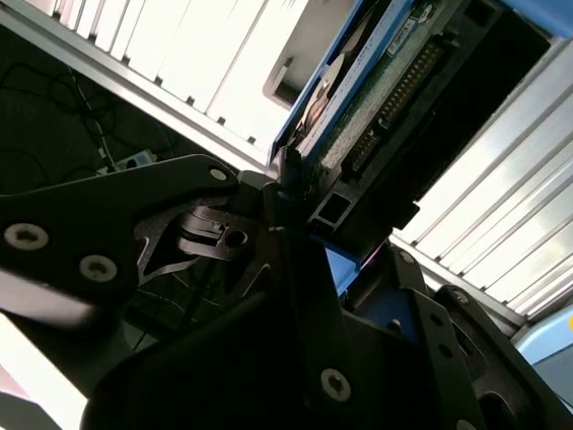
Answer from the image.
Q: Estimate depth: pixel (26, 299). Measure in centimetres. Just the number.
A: 6.4
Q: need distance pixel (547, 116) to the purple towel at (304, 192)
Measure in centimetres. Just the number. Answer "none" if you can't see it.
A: none
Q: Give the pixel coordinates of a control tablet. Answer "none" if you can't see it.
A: none
